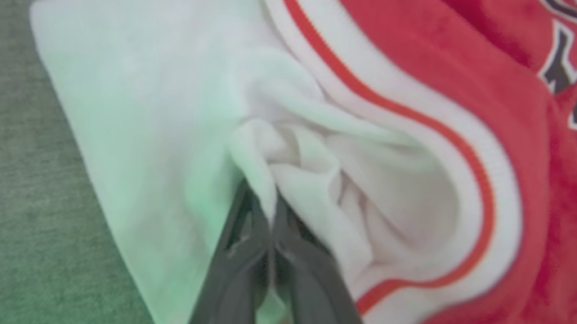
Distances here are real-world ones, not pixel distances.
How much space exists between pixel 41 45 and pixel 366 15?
8.7cm

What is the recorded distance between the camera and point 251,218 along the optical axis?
0.300ft

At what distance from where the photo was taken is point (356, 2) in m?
0.11

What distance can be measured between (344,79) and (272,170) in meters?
0.03

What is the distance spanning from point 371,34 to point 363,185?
40 mm

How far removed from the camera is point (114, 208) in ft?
0.33

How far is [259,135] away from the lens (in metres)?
0.10

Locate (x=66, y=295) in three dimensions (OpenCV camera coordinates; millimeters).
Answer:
(-57, 35, 104)

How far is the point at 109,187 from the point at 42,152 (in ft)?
0.07

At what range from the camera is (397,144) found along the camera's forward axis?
10.3cm

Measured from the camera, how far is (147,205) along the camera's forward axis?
0.309 ft

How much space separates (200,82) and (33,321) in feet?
0.24

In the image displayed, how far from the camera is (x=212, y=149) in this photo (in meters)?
0.10

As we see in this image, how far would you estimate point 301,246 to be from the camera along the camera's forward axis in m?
0.08

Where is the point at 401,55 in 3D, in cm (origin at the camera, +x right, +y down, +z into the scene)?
(2.9, -2.7, 10.3)

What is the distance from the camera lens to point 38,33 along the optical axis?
101mm

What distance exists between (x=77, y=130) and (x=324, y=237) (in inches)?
2.63

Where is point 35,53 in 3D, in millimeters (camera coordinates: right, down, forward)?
(-69, -29, 103)
